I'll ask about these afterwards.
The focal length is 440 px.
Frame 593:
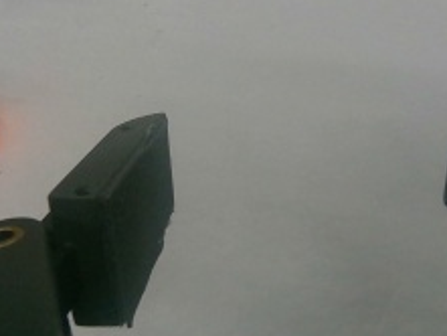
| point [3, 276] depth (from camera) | 6.3 cm. |
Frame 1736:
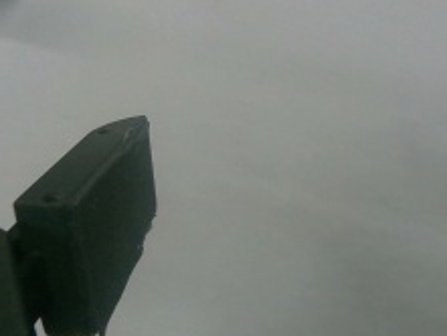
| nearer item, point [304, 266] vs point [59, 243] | Point [59, 243]. |
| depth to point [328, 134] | 15.4 cm. |
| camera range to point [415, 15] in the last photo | 17.5 cm. |
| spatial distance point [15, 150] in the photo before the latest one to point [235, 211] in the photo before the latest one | 8.8 cm. |
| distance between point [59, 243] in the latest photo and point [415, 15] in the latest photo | 16.7 cm. |
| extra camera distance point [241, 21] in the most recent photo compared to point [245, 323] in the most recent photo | 5.8 cm. |
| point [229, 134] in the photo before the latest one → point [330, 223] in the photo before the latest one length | 4.9 cm. |
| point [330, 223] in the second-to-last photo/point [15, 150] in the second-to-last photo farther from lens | Point [15, 150] in the second-to-last photo. |
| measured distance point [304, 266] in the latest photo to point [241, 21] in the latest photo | 10.9 cm. |
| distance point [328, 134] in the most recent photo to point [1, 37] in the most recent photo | 15.0 cm. |
